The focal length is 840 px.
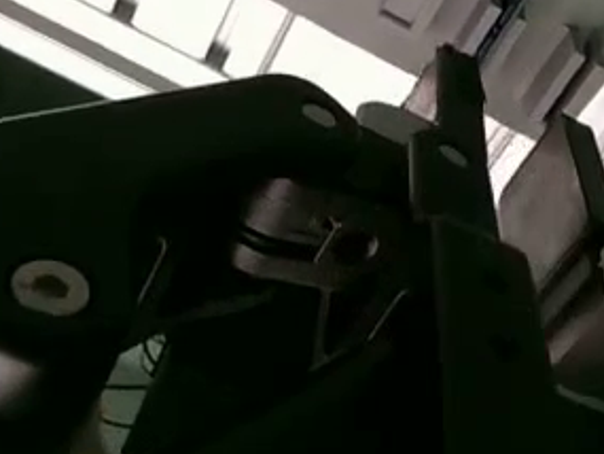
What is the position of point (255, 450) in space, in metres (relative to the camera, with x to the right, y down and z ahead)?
(-0.004, 0.019, 0.074)

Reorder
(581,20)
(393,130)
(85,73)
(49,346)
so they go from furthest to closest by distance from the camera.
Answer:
1. (85,73)
2. (581,20)
3. (393,130)
4. (49,346)

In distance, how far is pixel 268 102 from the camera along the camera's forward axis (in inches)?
4.42

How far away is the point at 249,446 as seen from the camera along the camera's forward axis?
0.074 metres

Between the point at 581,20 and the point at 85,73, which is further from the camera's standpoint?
the point at 85,73

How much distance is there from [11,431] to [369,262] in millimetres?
49

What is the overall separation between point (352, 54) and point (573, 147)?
0.673 feet

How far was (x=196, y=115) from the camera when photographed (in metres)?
0.105

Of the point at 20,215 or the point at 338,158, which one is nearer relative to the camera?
the point at 20,215

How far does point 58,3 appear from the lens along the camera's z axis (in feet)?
1.149

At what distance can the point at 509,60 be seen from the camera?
1.039ft

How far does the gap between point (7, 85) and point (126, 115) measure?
1.274 m

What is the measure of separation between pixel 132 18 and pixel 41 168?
0.897ft

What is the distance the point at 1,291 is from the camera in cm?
7.6

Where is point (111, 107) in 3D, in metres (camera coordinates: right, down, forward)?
(-0.022, -0.014, 0.101)

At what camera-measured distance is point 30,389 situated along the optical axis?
75mm

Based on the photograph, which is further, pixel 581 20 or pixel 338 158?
pixel 581 20

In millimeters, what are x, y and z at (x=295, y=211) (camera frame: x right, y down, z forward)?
(-1, -2, 108)

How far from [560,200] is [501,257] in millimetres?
44

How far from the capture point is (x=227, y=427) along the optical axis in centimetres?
7.5

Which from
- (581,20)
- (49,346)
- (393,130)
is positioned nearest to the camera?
(49,346)

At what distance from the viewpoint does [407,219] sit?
0.111 m

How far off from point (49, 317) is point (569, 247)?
80mm
